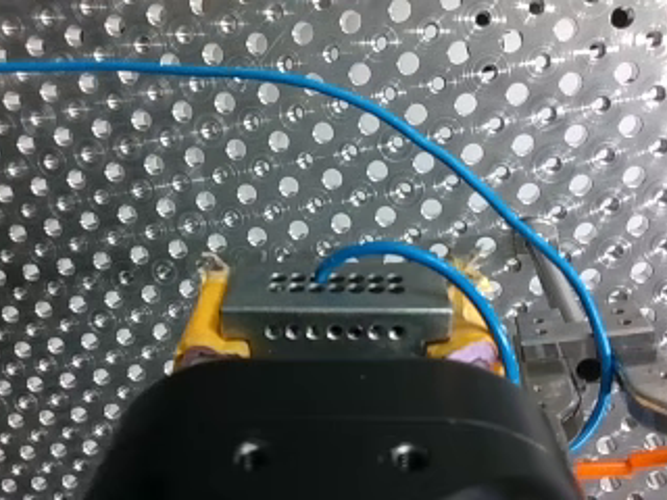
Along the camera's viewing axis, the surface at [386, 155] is 10.4 in out.
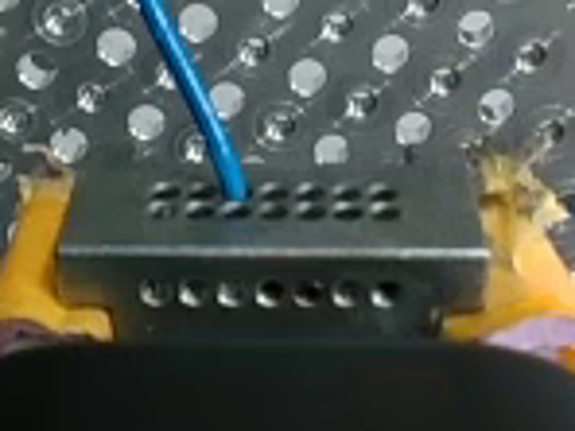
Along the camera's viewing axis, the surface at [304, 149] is 11.0 in out.
